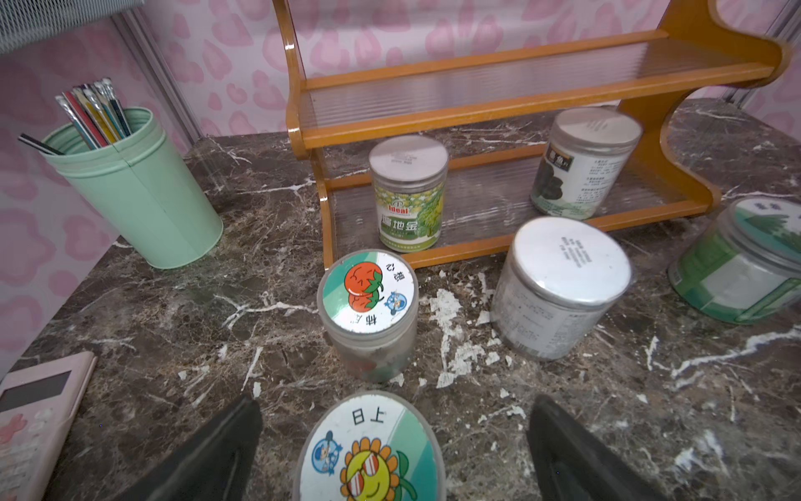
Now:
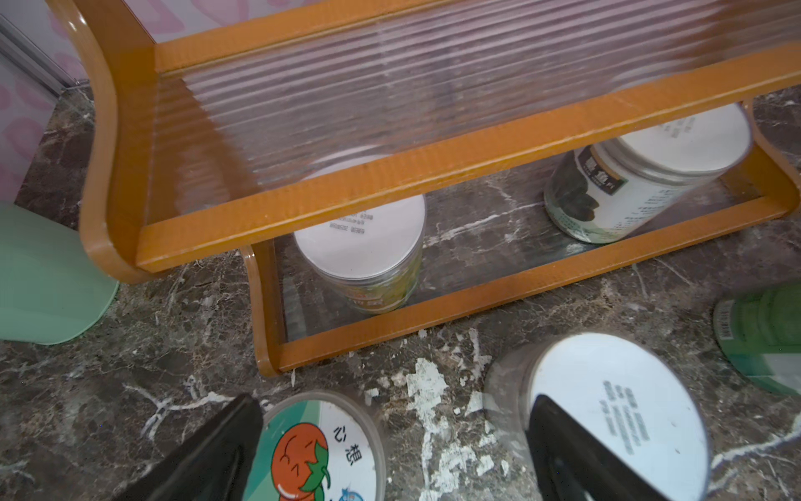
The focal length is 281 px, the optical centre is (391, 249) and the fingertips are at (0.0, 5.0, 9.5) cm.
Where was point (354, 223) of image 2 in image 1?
[406, 159]
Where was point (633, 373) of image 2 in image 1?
[581, 234]
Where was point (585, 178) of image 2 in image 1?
[551, 165]
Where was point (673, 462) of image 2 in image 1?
[607, 272]
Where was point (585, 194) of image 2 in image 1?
[553, 177]
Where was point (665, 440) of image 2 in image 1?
[602, 262]
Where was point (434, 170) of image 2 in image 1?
[454, 113]
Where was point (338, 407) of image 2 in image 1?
[390, 255]
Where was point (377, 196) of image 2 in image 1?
[425, 121]
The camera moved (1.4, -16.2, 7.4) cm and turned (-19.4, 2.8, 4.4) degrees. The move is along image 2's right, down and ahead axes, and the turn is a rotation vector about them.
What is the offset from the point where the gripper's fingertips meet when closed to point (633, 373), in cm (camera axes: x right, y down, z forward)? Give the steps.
Same point in image 1: (581, 234)
Lens distortion: small
Corrected for the turn = (581, 234) rotated by (19.4, -2.8, -4.4) degrees = (572, 120)
Shift in y = 120 - 373 = -253 px
Pixels from centre = 120 - 249 = -129 px
Depth = (focal length * move down - pixels from centre * move ahead) / shift = (281 * (-16.2) - (-129) * 7.4) / (-253) = (-4552.2 - (-954.6)) / (-253) = -3597.6 / (-253) = 14.2 cm
Right of the camera ~ 12.3 cm
Down from the camera ~ 5.9 cm
Offset = (right, down, depth) - fingertips = (12.3, 5.9, 14.2) - (0.0, 5.0, 9.5) = (12.3, 0.9, 4.7) cm
Between the fingers? no
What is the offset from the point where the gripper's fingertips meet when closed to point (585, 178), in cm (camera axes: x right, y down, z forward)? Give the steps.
Same point in image 1: (551, 165)
Lens distortion: small
Corrected for the turn = (551, 165) rotated by (19.4, -2.8, -4.4) degrees = (549, 34)
Shift in y = 34 - 178 = -144 px
Pixels from centre = 34 - 249 = -215 px
Depth = (focal length * move down - pixels from centre * move ahead) / shift = (281 * (-16.2) - (-215) * 7.4) / (-144) = (-4552.2 - (-1591)) / (-144) = -2961.2 / (-144) = 20.6 cm
Right of the camera ~ 14.3 cm
Down from the camera ~ -4.9 cm
Offset = (right, down, depth) - fingertips = (14.3, -4.9, 20.6) - (0.0, 5.0, 9.5) = (14.3, -9.9, 11.1) cm
Between the fingers? no
